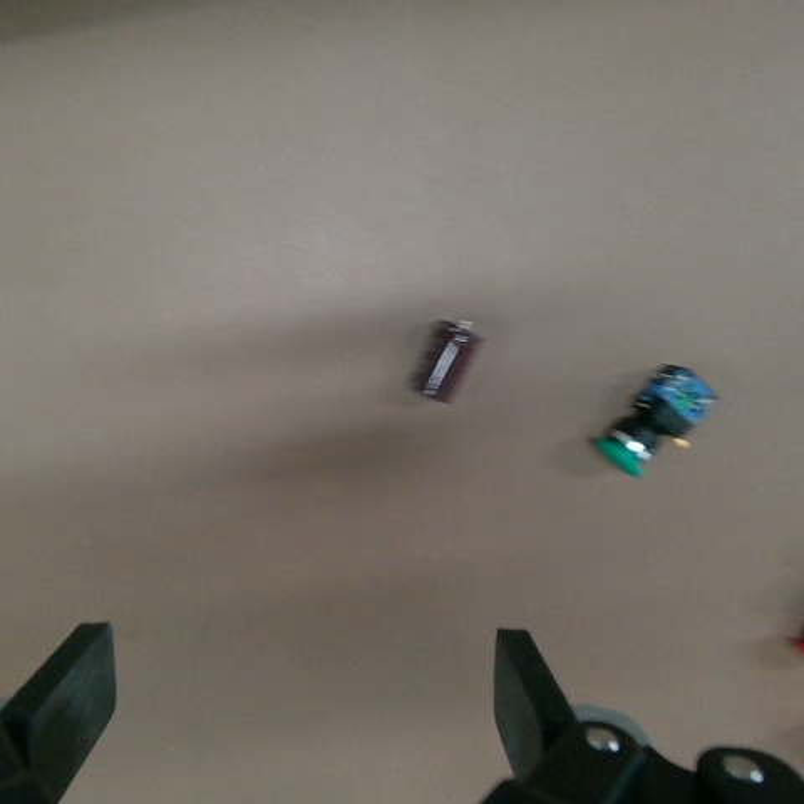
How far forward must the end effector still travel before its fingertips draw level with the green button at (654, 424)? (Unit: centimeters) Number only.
28.0
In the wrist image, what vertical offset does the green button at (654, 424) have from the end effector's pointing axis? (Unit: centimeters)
1.3 up
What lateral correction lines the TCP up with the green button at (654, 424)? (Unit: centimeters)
22.0 to the right
